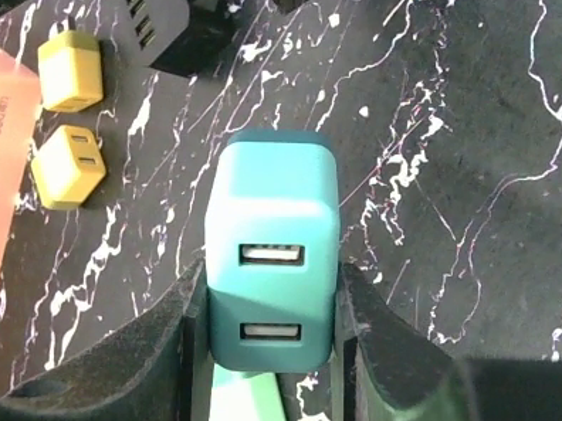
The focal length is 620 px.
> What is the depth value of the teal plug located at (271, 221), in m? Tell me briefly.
In camera coordinates, the teal plug located at (271, 221) has a depth of 0.119 m.
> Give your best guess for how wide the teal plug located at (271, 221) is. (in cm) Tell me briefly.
Measured across, the teal plug located at (271, 221) comes to 2.6 cm.
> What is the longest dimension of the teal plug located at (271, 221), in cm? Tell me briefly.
The estimated length of the teal plug located at (271, 221) is 5.2 cm.
